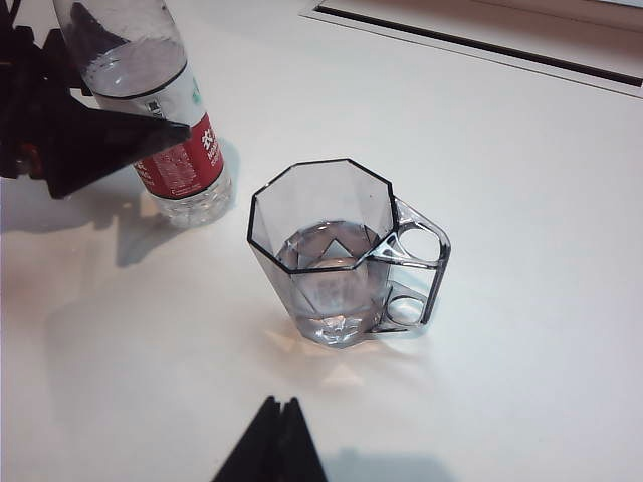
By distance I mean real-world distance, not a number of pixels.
Compute the norm of the vector from point column 504, row 227 to point column 175, row 333. Reply in plain English.
About 10.0 inches.
what depth is point column 95, row 84 at
Reply in plain English.
10.4 inches, roughly.
For this image, is the camera closer to point column 175, row 146 or not, when compared with point column 504, row 195?
Yes.
What's the depth to point column 338, row 243? Reply in plain English.
About 11.8 inches from the camera.
Would you say point column 504, row 227 is behind point column 217, row 447, depth-wise, from the camera's view?
Yes.
